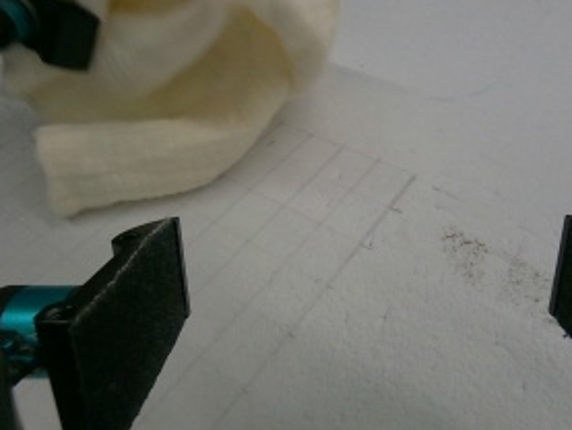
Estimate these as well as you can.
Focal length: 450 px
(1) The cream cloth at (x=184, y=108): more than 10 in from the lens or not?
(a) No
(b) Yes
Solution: a
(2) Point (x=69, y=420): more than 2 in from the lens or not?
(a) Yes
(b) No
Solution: a
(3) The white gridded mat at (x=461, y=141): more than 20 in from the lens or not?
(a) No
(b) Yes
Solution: a
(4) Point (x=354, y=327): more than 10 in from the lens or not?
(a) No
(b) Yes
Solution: a
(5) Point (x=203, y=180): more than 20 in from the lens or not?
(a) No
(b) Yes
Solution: a
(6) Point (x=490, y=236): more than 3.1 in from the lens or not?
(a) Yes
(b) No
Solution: a
